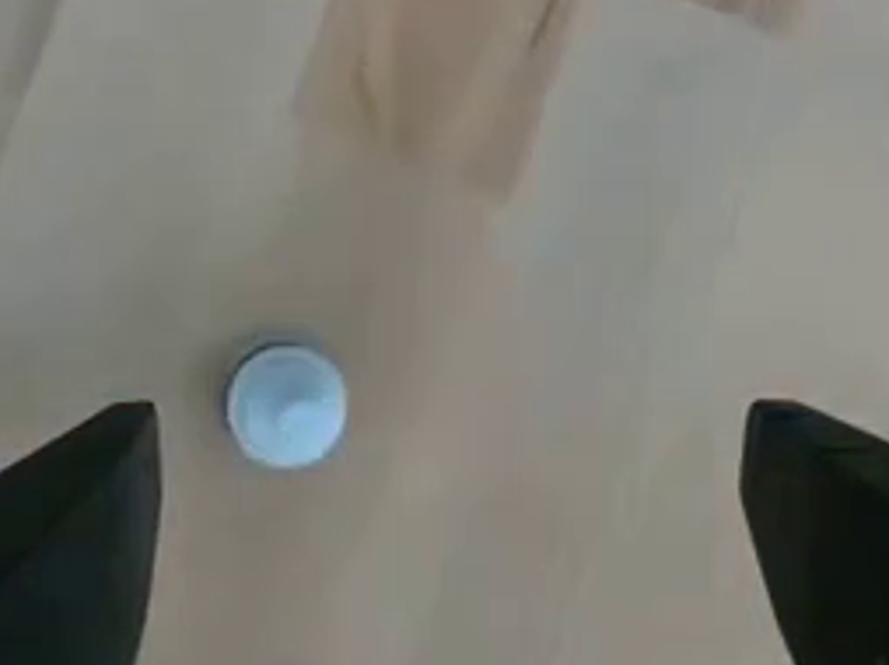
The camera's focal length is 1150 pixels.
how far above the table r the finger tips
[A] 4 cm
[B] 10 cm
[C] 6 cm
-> B
